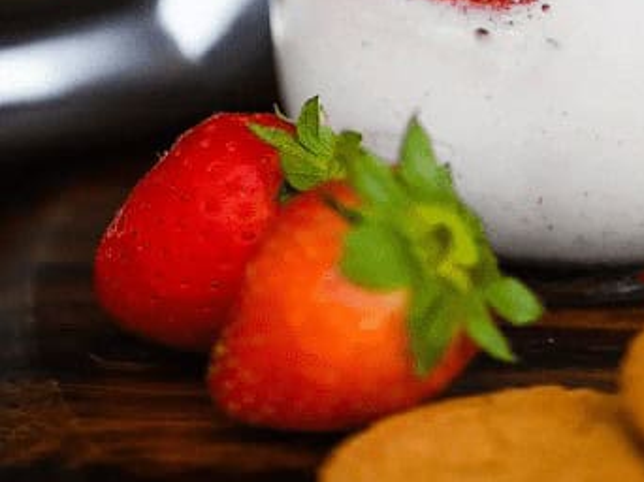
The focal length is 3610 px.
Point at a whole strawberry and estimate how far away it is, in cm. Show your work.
Location: (362, 300)
Endpoints: (223, 409), (471, 213)
Span in the image = √((471 - 223)² + (409 - 213)²) = 316 px
Physical span ≈ 4.0 cm
Depth = focal length · physical span / span in the image = 3610 · 4.0 / 316 = 45.7 cm
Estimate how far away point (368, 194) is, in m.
0.448
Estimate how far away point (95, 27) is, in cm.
55.3
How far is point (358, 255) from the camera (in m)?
0.445
